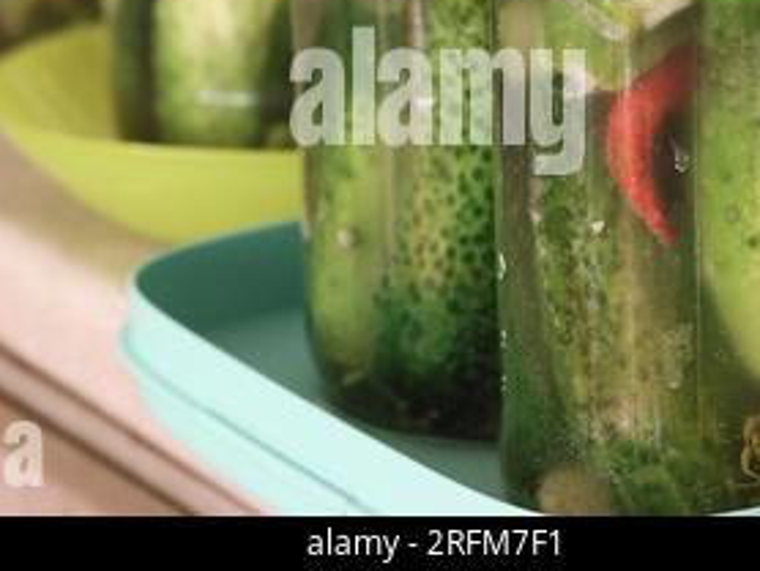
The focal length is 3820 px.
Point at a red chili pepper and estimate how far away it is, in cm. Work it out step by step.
Pixel: (643, 135)
Edges: (635, 211), (673, 50)
Size in pixels = sqrt((673 - 635)**2 + (211 - 50)**2) = 165 px
True size ~ 3.4 cm
Depth = focal length * true size / size in pixels = 3820 * 3.4 / 165 = 78.7 cm
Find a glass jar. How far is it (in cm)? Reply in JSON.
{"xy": [734, 124], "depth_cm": 78.3}
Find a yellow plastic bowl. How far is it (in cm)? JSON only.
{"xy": [116, 168], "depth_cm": 106.6}
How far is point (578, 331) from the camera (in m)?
0.81
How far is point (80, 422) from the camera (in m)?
1.07
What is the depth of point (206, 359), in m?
0.91
